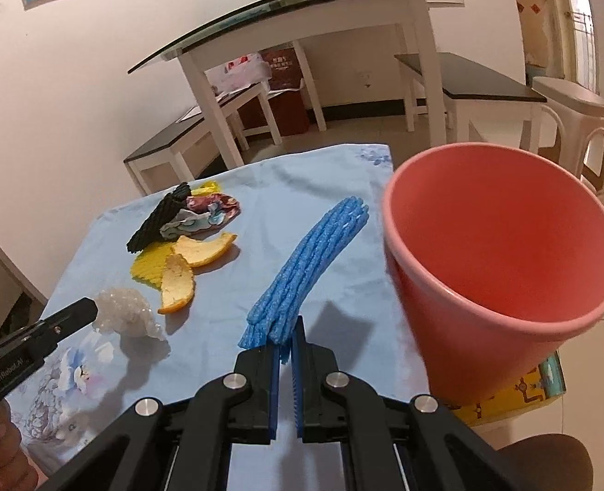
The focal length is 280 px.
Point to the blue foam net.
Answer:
(311,259)

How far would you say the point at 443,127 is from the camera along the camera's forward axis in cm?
58.6

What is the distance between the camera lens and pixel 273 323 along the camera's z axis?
105 mm

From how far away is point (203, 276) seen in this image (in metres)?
0.270

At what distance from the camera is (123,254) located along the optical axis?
1.152 feet

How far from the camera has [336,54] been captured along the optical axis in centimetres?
147.8

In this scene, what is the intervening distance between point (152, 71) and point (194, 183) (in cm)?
119.3

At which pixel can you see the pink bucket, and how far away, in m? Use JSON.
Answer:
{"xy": [495, 263], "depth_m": 0.294}

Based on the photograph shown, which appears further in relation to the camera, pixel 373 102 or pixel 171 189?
pixel 373 102

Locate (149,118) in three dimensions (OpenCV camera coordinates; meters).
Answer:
(-0.723, -0.619, 1.127)

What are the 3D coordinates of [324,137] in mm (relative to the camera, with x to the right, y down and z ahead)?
(141, -647, 1623)

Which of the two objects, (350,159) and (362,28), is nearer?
(350,159)

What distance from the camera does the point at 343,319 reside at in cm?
19.2

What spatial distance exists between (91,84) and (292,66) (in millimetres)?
1133

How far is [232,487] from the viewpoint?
0.121m

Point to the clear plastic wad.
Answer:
(126, 313)

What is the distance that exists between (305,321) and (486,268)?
25.5 centimetres

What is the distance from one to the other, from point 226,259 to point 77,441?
24.5cm

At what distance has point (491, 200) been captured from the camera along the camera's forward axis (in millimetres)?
262

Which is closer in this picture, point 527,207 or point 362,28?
point 527,207
